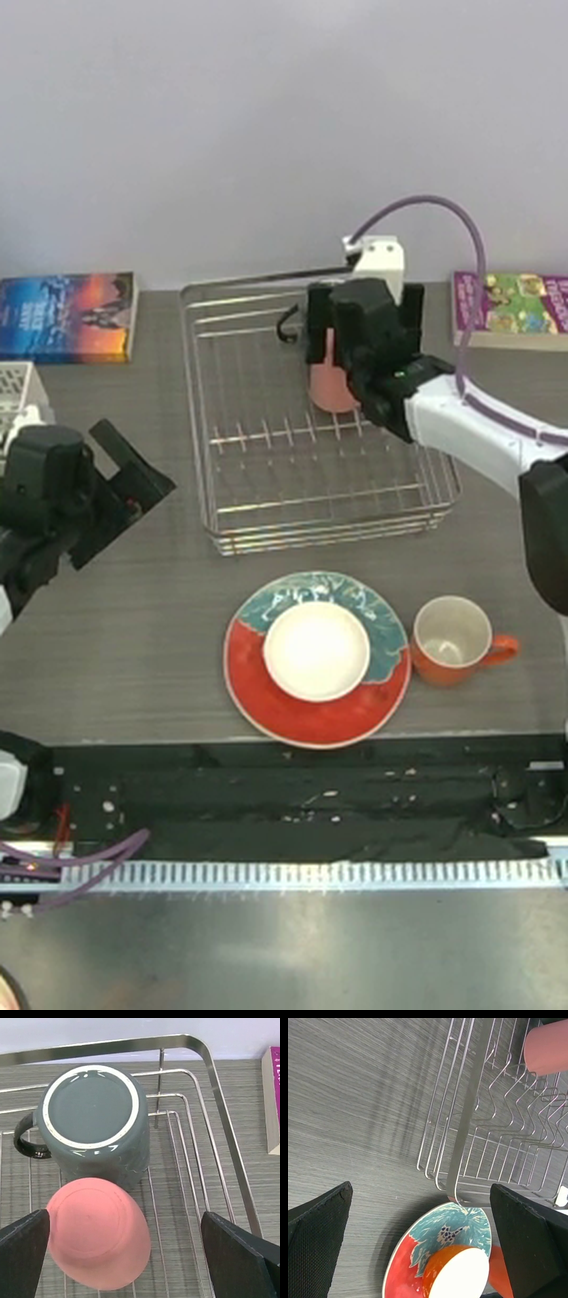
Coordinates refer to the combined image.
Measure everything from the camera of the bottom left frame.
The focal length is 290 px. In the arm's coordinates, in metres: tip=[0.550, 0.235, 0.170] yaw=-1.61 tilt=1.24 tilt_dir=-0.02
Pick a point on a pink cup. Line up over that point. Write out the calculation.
Pink cup: at (99, 1233)
Spot straight below the gripper: (125, 1223)
Gap right in the picture: about -0.014 m
Gap up in the picture: about -0.006 m
Picture right, in the arm's axes = (cos(yaw), sin(yaw)) = (cos(-1.61), sin(-1.61)) = (-0.039, -0.999)
Picture up, in the arm's axes = (-sin(yaw), cos(yaw)) = (0.999, -0.039)
Move = gap right * picture right + gap up * picture up = -0.014 * (-0.039, -0.999) + (-0.006) * (0.999, -0.039) = (-0.005, 0.014) m
Goal = tip + move = (0.550, 0.235) + (-0.005, 0.014) = (0.545, 0.249) m
Distance to move = sqrt((-0.005)^2 + 0.014^2) = 0.015 m
Lined up already (within 0.02 m)? 0.015 < 0.02, so yes
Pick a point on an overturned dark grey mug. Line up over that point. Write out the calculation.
Overturned dark grey mug: at (94, 1120)
Spot straight below the gripper: (125, 1223)
Gap right in the picture: about -0.025 m
Gap up in the picture: about 0.078 m
Picture right, in the arm's axes = (cos(yaw), sin(yaw)) = (cos(-1.61), sin(-1.61)) = (-0.039, -0.999)
Picture up, in the arm's axes = (-sin(yaw), cos(yaw)) = (0.999, -0.039)
Move = gap right * picture right + gap up * picture up = -0.025 * (-0.039, -0.999) + 0.078 * (0.999, -0.039) = (0.079, 0.022) m
Goal = tip + move = (0.550, 0.235) + (0.079, 0.022) = (0.629, 0.257) m
Distance to move = sqrt(0.079^2 + 0.022^2) = 0.082 m
Lined up already (within 0.02 m)? 0.082 >= 0.02, so no
